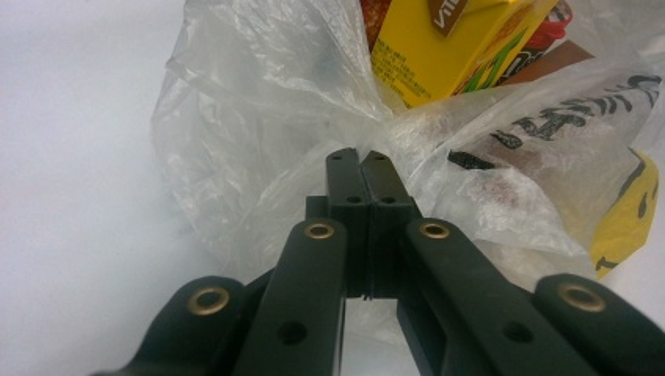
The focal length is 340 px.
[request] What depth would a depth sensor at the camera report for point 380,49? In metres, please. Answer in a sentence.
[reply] The camera's distance to point 380,49 comes out to 0.147 meters.
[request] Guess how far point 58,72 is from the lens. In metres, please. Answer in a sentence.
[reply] Point 58,72 sits 0.183 meters from the camera.
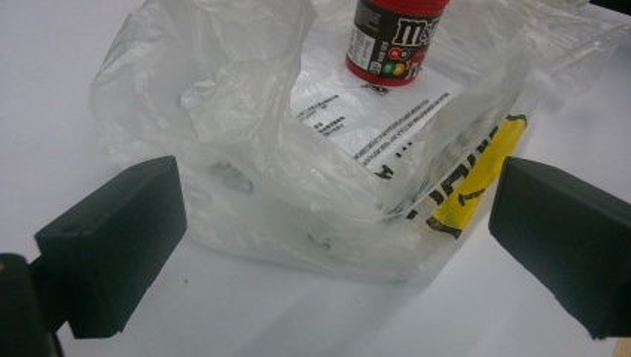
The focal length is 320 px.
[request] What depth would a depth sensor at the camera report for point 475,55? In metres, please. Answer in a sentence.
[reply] The camera's distance to point 475,55 comes out to 0.289 meters.
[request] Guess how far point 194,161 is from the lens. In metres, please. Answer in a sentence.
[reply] Point 194,161 sits 0.177 meters from the camera.
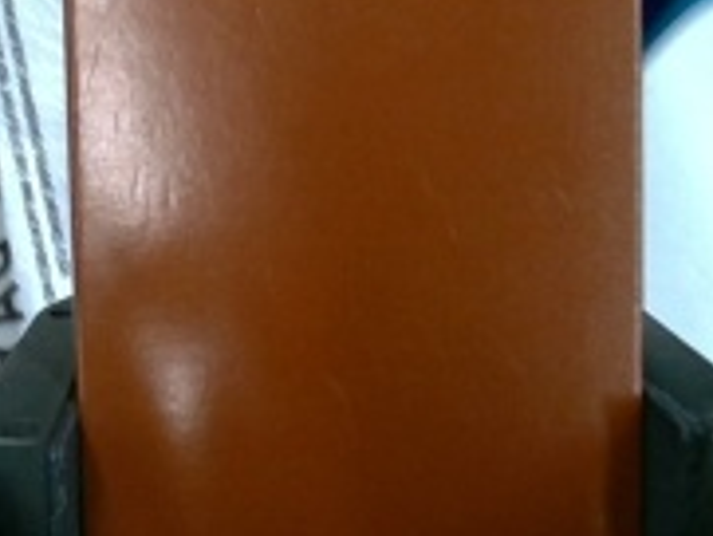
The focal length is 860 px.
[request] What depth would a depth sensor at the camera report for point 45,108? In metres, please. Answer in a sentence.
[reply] The camera's distance to point 45,108 comes out to 0.283 meters.
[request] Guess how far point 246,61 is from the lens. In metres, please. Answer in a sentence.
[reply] Point 246,61 sits 0.074 meters from the camera.
